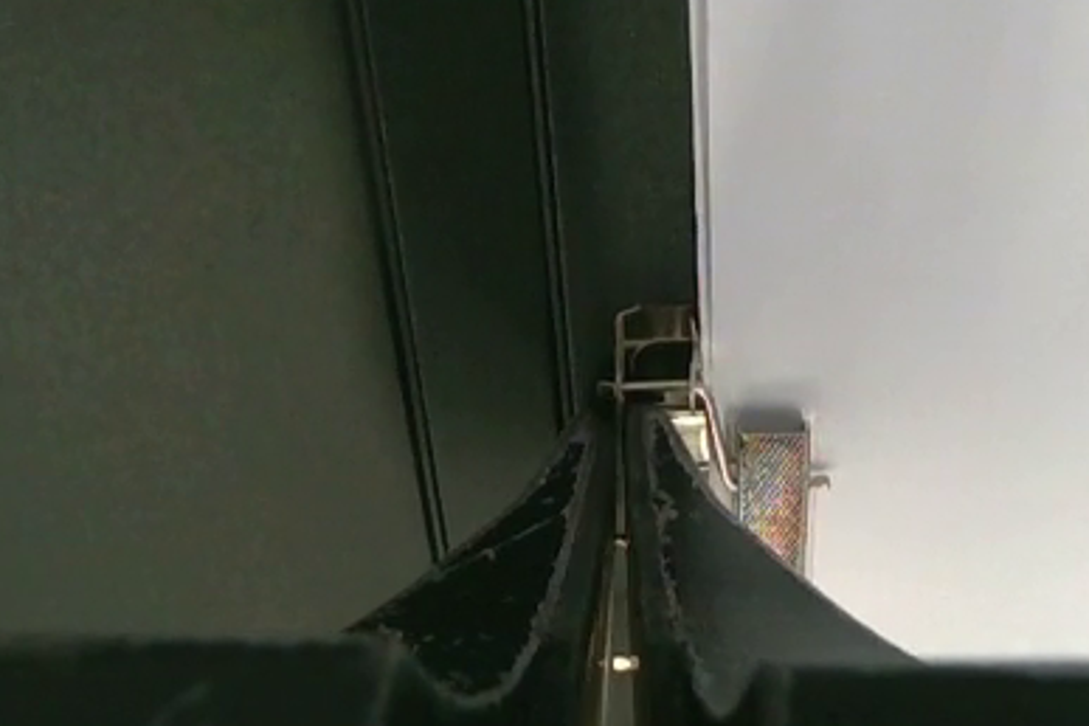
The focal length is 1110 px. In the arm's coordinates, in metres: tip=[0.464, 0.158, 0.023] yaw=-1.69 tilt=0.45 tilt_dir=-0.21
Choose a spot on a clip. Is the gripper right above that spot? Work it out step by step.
Clip: pixel (654, 341)
Spot straight below the gripper: (618, 421)
Offset right in the picture ≈ 0.005 m
Offset up in the picture ≈ 0.013 m
Picture right, in the arm's axes = (cos(yaw), sin(yaw)) = (cos(-1.69), sin(-1.69)) = (-0.119, -0.993)
Picture up, in the arm's axes = (-sin(yaw), cos(yaw)) = (0.993, -0.119)
Move = offset right × picture right + offset up × picture up = 0.005 × (-0.119, -0.993) + 0.013 × (0.993, -0.119) = (0.012, -0.007) m
New position = tip + move = (0.464, 0.158) + (0.012, -0.007) = (0.476, 0.151) m
Length of the move = √(0.012² + (-0.007)²) = 0.014 m
Lined up (within 0.02 m)? 0.014 < 0.02, so yes
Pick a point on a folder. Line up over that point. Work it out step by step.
Folder: pixel (85, 161)
Spot straight below the gripper: (618, 421)
Offset right in the picture ≈ -0.064 m
Offset up in the picture ≈ 0.038 m
Picture right, in the arm's axes = (cos(yaw), sin(yaw)) = (cos(-1.69), sin(-1.69)) = (-0.119, -0.993)
Picture up, in the arm's axes = (-sin(yaw), cos(yaw)) = (0.993, -0.119)
Move = offset right × picture right + offset up × picture up = -0.064 × (-0.119, -0.993) + 0.038 × (0.993, -0.119) = (0.045, 0.059) m
New position = tip + move = (0.464, 0.158) + (0.045, 0.059) = (0.509, 0.217) m
Length of the move = √(0.045² + 0.059²) = 0.074 m
Lined up before moving (within 0.02 m)? 0.074 ≥ 0.02, so no
